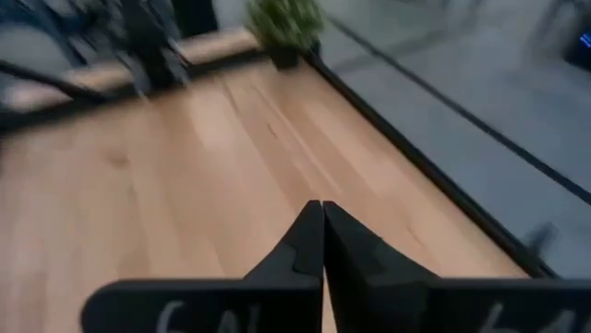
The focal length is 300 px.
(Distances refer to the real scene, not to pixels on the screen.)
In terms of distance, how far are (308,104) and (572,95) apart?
228.5cm

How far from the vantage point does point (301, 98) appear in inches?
26.83

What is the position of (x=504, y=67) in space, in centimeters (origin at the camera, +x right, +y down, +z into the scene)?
(156.5, -75.4, 222.5)

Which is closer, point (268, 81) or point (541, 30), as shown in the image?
point (268, 81)

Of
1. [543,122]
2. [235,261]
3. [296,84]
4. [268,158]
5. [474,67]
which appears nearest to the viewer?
[235,261]

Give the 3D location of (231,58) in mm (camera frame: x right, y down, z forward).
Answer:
(-168, -281, 772)

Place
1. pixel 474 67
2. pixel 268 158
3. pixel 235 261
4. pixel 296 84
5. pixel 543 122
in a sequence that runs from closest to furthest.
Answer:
1. pixel 235 261
2. pixel 268 158
3. pixel 296 84
4. pixel 543 122
5. pixel 474 67

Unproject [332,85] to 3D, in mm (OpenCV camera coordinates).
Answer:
(86, -193, 706)

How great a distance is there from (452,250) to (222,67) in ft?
2.135

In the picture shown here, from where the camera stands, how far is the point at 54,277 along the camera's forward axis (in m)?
0.436

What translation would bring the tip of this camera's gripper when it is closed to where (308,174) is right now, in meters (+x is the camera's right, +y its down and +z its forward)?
(0.012, -0.006, 0.438)

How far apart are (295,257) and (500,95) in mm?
2472

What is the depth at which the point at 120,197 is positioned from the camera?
522 millimetres

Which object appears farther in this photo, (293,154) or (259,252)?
(293,154)

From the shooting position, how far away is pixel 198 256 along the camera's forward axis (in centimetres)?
45.3

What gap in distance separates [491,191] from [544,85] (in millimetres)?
1106

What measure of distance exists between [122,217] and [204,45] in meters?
0.493

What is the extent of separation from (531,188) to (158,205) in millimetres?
1837

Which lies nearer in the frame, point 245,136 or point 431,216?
point 431,216

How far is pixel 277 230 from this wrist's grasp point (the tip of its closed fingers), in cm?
38.0

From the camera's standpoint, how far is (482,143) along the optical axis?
5.846 ft

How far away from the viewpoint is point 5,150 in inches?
23.59

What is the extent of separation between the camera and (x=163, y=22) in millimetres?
647

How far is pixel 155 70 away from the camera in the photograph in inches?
26.96

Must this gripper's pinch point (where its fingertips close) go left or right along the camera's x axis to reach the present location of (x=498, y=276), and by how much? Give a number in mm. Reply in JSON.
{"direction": "right", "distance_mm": 279}

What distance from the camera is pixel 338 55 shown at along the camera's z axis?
7.927ft

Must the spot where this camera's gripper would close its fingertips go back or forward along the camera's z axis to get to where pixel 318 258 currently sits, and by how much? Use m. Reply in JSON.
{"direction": "back", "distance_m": 0.045}
